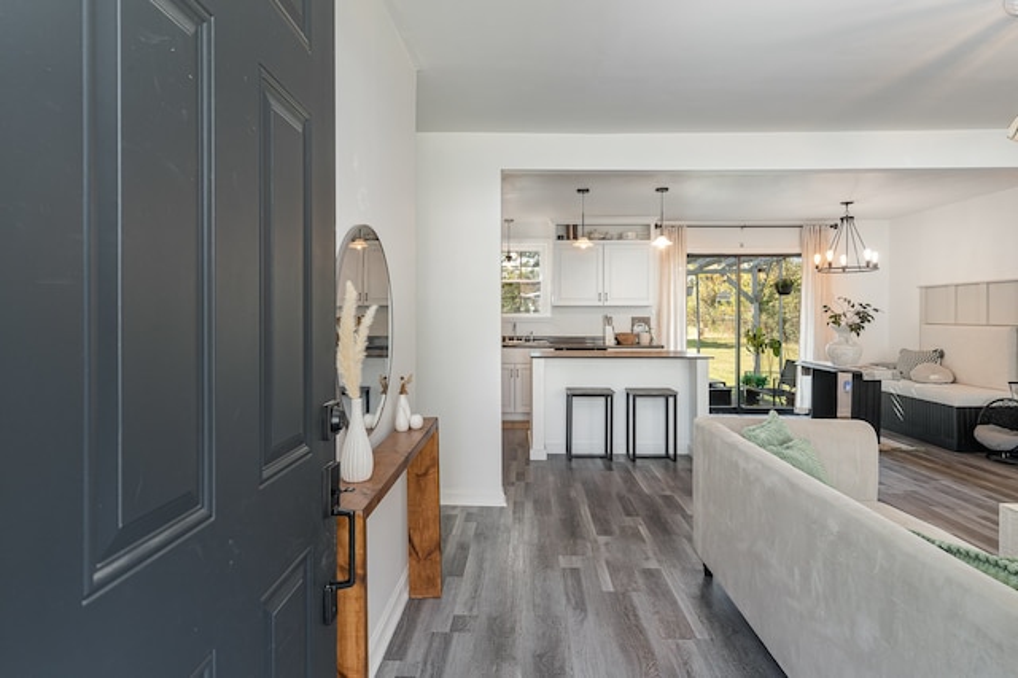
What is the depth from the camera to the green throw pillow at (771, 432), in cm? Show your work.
Edges: (745, 438), (779, 415)
True span parallel to the image plane ≈ 17.7 cm
Span in the image = sqrt((779 - 745)^2 + (438 - 415)^2) = 41 px
Focal length ≈ 590 px
Distance = focal length * true span / span in the image = 590 * 17.7 / 41 = 254.7 cm
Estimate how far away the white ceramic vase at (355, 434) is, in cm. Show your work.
Edges: (352, 398), (359, 483)
True span parallel to the image plane ≈ 26.1 cm
Span in the image = sqrt((359 - 352)^2 + (483 - 398)^2) = 85 px
Distance = focal length * true span / span in the image = 590 * 26.1 / 85 = 181.2 cm
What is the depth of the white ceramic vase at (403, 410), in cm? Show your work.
Edges: (405, 394), (401, 432)
True span parallel to the image plane ≈ 16.7 cm
Span in the image = sqrt((405 - 401)^2 + (432 - 394)^2) = 38 px
Distance = focal length * true span / span in the image = 590 * 16.7 / 38 = 259.3 cm
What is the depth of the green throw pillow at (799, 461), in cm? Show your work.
Edges: (767, 446), (828, 483)
True span parallel to the image plane ≈ 28.4 cm
Span in the image = sqrt((828 - 767)^2 + (483 - 446)^2) = 71 px
Distance = focal length * true span / span in the image = 590 * 28.4 / 71 = 236.0 cm
